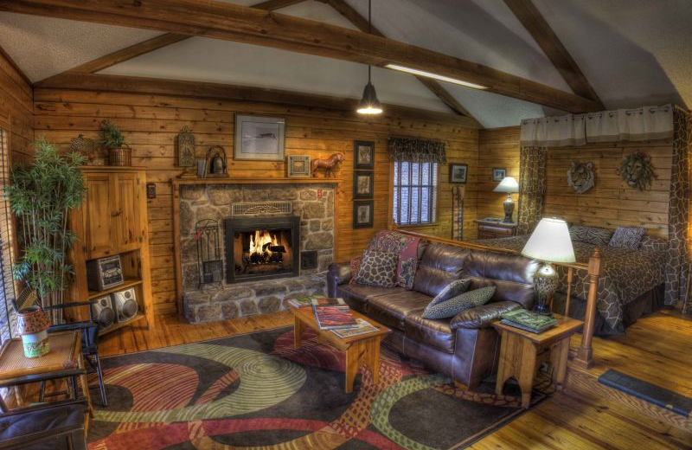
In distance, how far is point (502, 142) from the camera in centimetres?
704

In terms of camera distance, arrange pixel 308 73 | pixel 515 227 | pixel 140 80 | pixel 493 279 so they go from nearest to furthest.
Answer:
pixel 493 279 → pixel 140 80 → pixel 308 73 → pixel 515 227

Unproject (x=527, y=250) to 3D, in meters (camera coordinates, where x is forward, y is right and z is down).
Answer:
(3.03, 1.33, 0.19)

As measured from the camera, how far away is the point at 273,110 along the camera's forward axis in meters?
5.08

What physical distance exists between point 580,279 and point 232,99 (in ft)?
13.6

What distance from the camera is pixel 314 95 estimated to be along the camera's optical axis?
5199 millimetres

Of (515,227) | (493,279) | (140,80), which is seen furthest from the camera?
(515,227)

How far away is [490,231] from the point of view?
6953mm

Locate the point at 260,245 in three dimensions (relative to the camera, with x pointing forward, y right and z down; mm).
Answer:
(5168, -1063, 254)

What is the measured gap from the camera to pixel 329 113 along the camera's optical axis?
5551 mm

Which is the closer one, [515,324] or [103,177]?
[515,324]

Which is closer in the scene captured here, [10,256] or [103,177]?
[10,256]

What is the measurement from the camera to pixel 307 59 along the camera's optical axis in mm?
5129

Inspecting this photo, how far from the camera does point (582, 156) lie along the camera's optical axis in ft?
19.6

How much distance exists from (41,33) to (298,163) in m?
2.87

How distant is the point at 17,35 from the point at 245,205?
8.45ft

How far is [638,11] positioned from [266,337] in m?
4.51

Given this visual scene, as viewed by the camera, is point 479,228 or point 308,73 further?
point 479,228

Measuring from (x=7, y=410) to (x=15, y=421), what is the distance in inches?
9.7

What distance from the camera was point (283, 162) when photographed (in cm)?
521

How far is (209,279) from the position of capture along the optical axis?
4.77 meters

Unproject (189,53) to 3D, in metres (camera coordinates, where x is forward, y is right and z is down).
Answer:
(4.44, -1.67, -1.84)

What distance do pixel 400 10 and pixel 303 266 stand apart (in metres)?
3.31
